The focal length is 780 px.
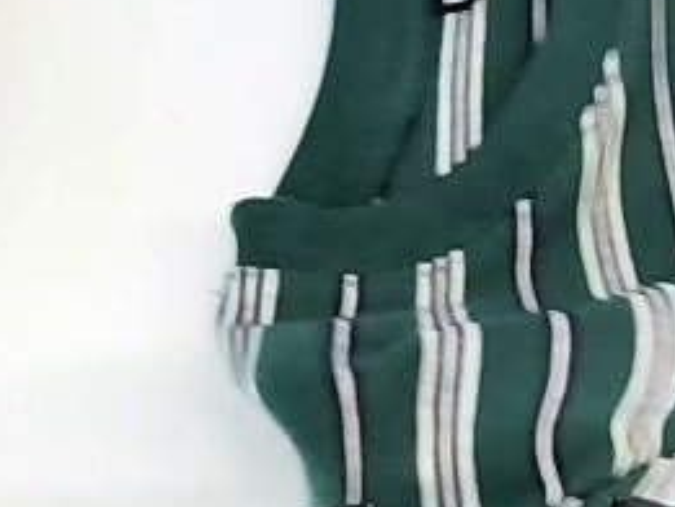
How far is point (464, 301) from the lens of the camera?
16.5 cm

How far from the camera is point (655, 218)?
0.17 metres

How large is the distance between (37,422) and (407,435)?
81 millimetres

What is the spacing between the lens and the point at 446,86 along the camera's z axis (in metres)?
0.19

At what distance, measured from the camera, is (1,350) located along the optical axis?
0.626ft

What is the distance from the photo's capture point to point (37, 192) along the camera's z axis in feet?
0.69

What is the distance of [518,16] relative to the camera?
0.20 meters

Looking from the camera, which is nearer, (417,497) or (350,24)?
(417,497)

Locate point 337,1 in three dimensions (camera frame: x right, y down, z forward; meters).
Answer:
(0.002, -0.059, 0.213)

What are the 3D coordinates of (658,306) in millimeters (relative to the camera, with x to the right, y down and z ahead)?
(63, 9, 150)

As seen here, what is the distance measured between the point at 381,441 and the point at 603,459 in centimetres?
4.4

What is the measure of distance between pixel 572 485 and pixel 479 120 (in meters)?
0.09

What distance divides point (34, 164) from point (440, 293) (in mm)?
105

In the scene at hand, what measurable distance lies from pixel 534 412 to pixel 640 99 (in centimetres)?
7.9

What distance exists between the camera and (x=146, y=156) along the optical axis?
8.21 inches

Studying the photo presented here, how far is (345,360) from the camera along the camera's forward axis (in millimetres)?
159

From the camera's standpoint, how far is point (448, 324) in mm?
161

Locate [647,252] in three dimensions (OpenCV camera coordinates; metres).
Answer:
(0.065, -0.002, 0.161)

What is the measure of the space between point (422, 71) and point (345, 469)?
0.317 feet
